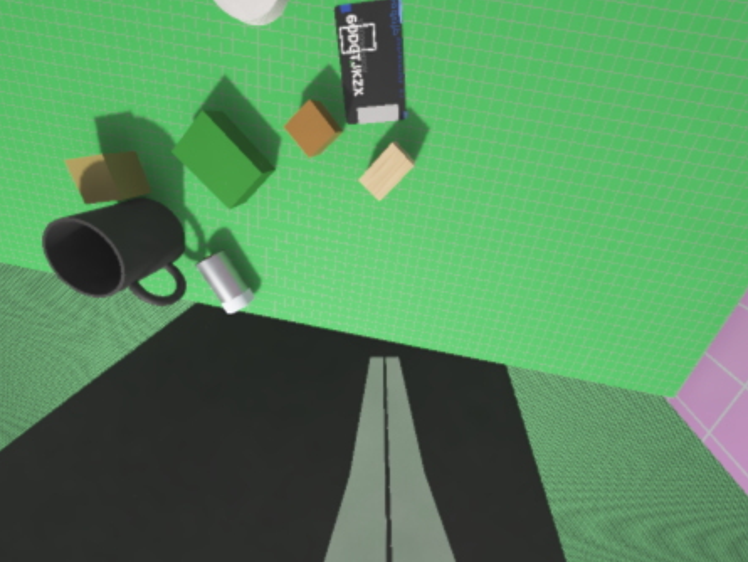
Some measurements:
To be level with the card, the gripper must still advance 27.2 centimeters.
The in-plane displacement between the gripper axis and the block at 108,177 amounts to 24.8 centimeters to the left and 1.4 centimeters up.
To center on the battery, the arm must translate left.
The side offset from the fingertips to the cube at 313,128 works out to 5.5 centimeters to the left.
